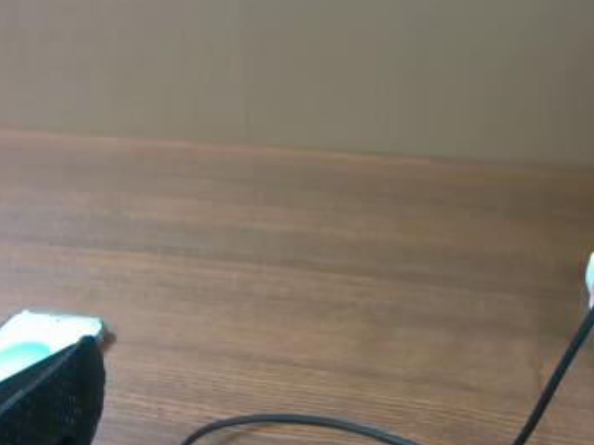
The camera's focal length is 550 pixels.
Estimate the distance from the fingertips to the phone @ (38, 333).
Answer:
About 34.3 cm straight-line.
